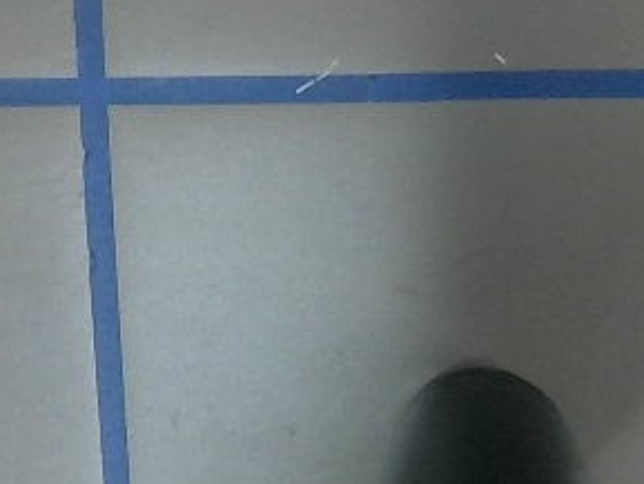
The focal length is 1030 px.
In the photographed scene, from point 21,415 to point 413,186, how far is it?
0.561 feet

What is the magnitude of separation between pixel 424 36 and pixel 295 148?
0.06 metres

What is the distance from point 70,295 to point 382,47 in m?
0.15

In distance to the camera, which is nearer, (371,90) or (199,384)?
(371,90)

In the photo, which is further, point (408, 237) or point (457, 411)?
point (408, 237)

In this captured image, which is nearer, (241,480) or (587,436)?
(587,436)

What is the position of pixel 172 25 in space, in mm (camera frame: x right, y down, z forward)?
(-51, -76, 371)

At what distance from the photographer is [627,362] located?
363 mm

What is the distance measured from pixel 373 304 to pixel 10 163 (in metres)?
0.14

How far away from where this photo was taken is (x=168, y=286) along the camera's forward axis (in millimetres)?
387

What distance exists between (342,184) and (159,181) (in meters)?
0.07

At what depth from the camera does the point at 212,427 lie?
39.3 centimetres

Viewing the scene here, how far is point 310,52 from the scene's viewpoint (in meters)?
0.36

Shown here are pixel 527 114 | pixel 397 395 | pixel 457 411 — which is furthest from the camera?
pixel 397 395

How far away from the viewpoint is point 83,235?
1.276 ft

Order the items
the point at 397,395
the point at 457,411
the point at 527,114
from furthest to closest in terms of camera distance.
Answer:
the point at 397,395 > the point at 527,114 > the point at 457,411

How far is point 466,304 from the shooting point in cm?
37.0

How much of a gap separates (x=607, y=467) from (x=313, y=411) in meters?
0.11

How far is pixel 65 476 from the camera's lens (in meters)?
0.41

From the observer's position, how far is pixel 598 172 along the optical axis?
0.35m

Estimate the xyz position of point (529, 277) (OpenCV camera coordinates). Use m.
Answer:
(0.074, 0.013, 0.365)

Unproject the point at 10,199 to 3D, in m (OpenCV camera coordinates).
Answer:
(-0.111, -0.015, 0.391)

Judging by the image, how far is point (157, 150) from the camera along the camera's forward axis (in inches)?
14.94
